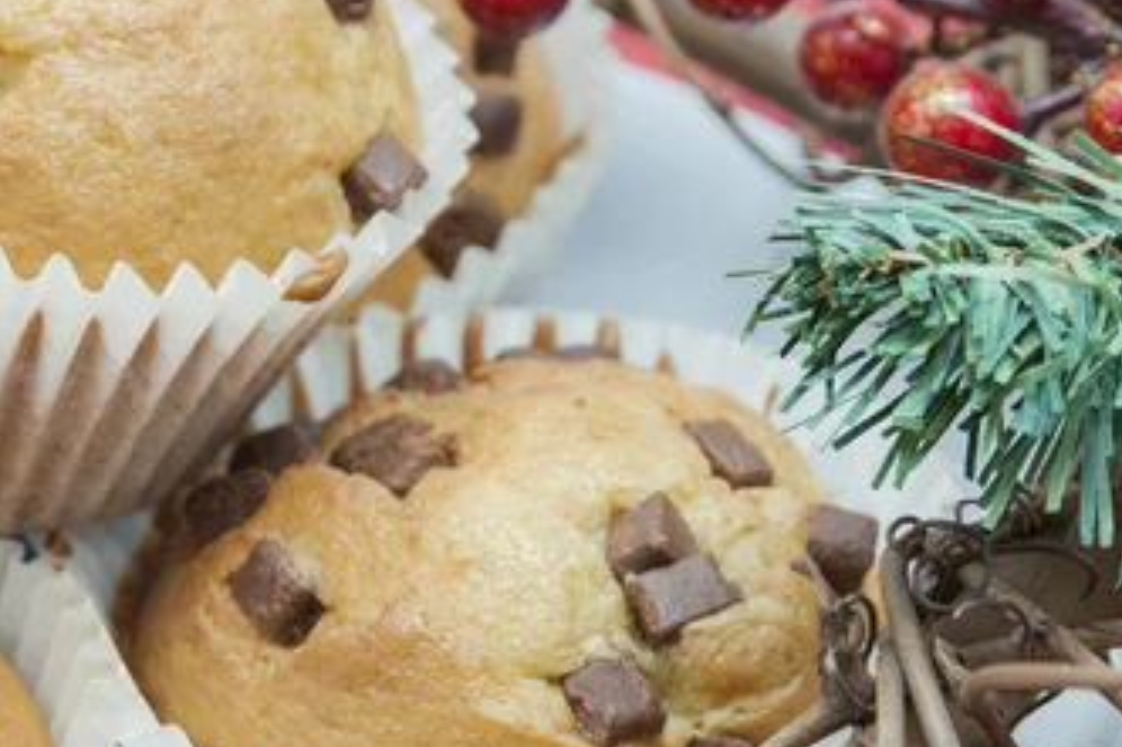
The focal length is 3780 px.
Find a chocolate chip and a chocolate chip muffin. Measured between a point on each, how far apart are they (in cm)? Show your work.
Chocolate chip: pixel (397, 451), depth ≈ 33.7 cm
Chocolate chip muffin: pixel (498, 596), depth ≈ 32.3 cm
Gap in the image plane ≈ 1.6 cm
Depth gap = 33.7 - 32.3 = 1.4 cm
Total distance = √(gap in the image plane² + depth gap²) = √(1.6² + 1.4²) = 2.1 cm
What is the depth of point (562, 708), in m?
0.320
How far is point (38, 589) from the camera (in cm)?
34.3
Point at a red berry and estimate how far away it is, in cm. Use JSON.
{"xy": [947, 123], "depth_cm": 34.6}
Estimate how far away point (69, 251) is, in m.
0.325
